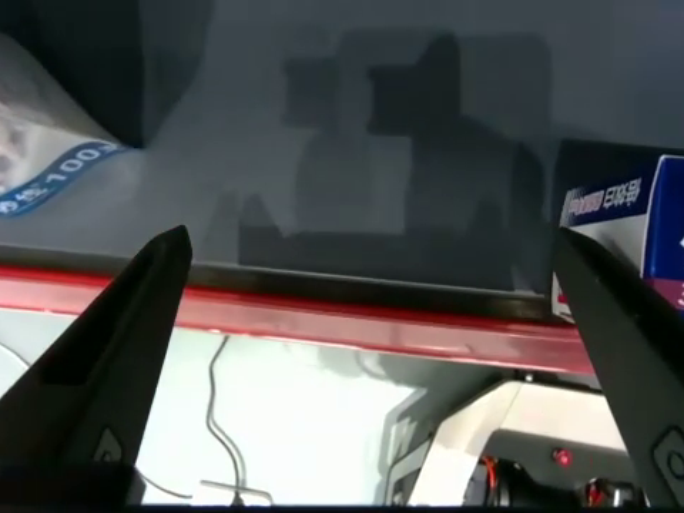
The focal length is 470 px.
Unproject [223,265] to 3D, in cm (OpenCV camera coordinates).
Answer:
(-4.4, 0.3, 17.3)

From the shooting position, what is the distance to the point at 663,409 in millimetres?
83

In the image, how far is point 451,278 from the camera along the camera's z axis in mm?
168

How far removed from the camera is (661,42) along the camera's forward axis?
16.6cm

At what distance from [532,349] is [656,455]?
0.090 m

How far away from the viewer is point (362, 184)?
0.558 ft

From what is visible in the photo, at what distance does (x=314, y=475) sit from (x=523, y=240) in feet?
3.636

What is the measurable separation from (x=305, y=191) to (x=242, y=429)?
1073 mm

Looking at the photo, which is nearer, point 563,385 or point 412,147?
point 412,147

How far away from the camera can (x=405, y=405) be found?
1.082 metres

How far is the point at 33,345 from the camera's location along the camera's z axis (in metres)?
1.119

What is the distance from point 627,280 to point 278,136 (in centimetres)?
12.3

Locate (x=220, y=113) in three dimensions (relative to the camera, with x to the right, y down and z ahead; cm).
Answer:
(-4.6, -5.4, 17.7)

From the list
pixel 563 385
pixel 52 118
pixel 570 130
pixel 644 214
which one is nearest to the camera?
pixel 644 214

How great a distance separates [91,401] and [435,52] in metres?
0.156

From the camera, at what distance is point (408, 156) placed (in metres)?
0.170

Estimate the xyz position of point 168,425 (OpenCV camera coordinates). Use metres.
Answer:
(-0.425, 0.413, 1.139)

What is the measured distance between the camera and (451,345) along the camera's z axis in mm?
181

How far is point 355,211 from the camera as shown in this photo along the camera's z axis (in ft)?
0.556

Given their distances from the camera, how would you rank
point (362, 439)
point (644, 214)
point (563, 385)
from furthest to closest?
1. point (362, 439)
2. point (563, 385)
3. point (644, 214)

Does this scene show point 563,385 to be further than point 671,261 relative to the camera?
Yes

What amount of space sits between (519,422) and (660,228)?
81.4 centimetres

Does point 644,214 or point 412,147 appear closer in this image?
point 644,214
